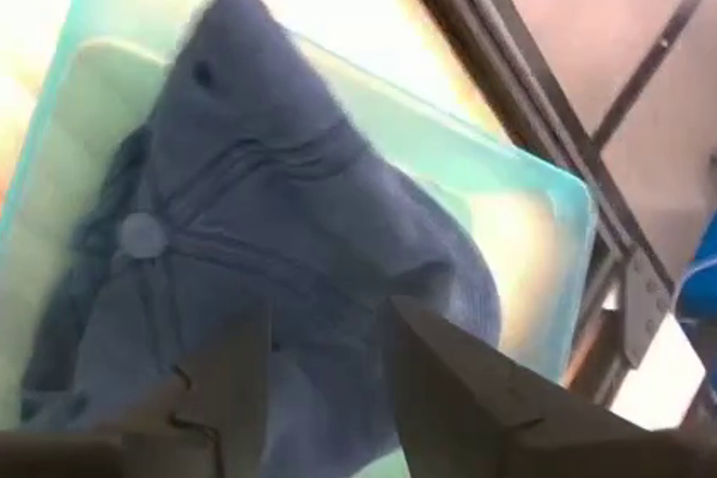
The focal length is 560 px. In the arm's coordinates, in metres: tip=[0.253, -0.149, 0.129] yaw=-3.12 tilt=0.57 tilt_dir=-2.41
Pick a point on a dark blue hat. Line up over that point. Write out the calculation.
Dark blue hat: pixel (253, 221)
Going straight down, the gripper lands at: (186, 271)
Offset right in the image ≈ 0.020 m
Offset up in the image ≈ 0.019 m
Image right, in the arm's axes = (cos(yaw), sin(yaw)) = (cos(-3.12), sin(-3.12)) = (-1.000, -0.022)
Image up, in the arm's axes = (-sin(yaw), cos(yaw)) = (0.022, -1.000)
Move = offset right · image right + offset up · image up = 0.020 · (-1.000, -0.022) + 0.019 · (0.022, -1.000) = (-0.020, -0.019) m
New position = tip + move = (0.253, -0.149) + (-0.020, -0.019) = (0.233, -0.168) m
Length of the move = √((-0.020)² + (-0.019)²) = 0.028 m
Lined up before the move (within 0.02 m)? 0.028 ≥ 0.02, so no
